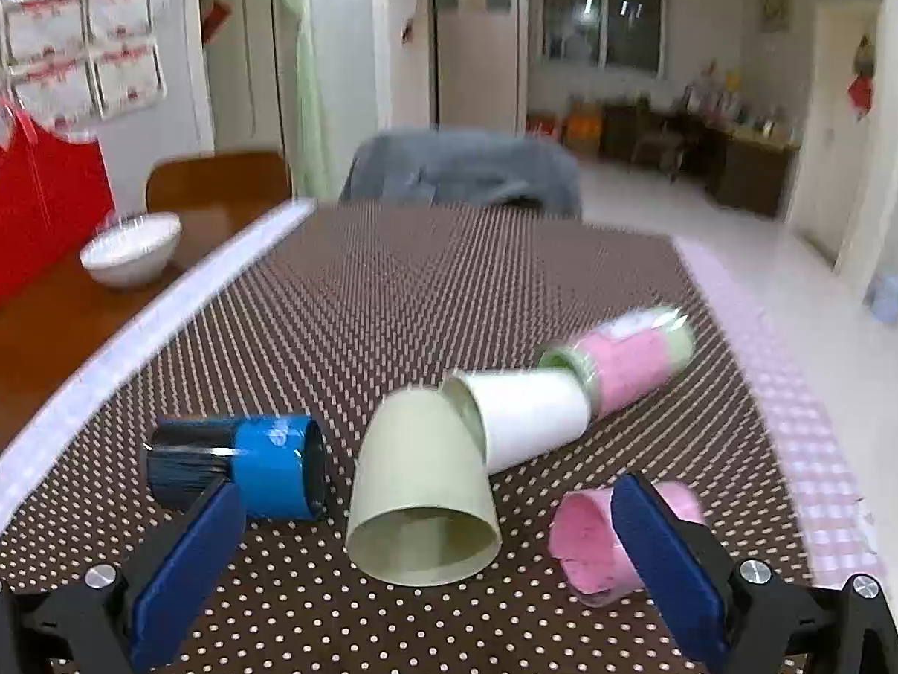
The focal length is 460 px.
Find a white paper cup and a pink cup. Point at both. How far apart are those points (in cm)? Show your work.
White paper cup: at (518, 415), depth ≈ 27.2 cm
Pink cup: at (583, 542), depth ≈ 23.0 cm
Difference in the image plane ≈ 7.5 cm
Depth difference = 27.2 - 23.0 = 4.2 cm
Straight-line distance = √(difference in the image plane² + depth difference²) = √(7.5² + 4.2²) = 8.6 cm
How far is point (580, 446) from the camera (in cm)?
32.0
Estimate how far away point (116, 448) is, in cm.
31.5
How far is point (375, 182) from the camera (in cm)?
95.1
